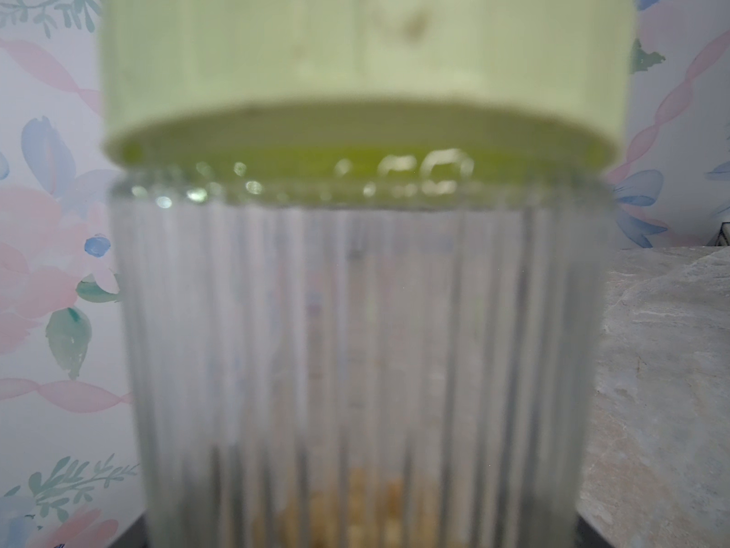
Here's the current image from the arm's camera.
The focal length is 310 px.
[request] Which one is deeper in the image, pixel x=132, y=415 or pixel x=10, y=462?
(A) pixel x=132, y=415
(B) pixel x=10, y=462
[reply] (A) pixel x=132, y=415
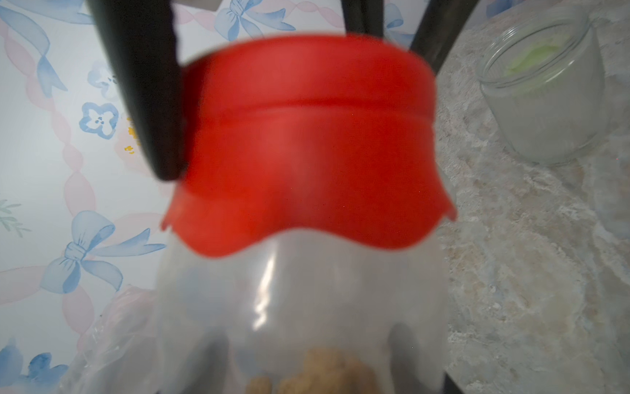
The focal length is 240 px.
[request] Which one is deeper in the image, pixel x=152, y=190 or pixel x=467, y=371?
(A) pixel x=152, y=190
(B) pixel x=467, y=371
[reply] (A) pixel x=152, y=190
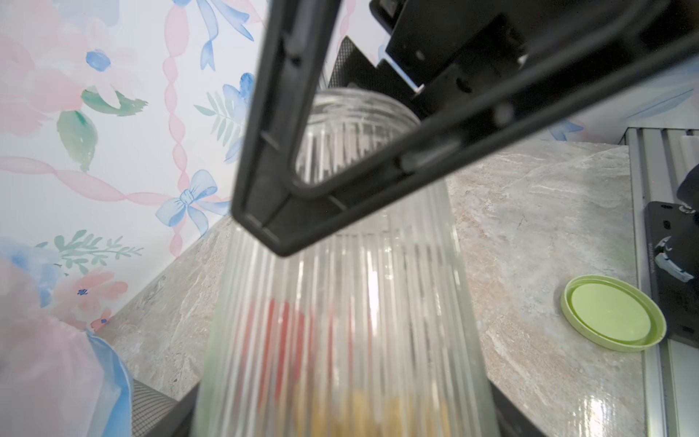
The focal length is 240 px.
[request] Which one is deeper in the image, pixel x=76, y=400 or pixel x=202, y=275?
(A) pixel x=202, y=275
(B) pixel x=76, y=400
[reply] (A) pixel x=202, y=275
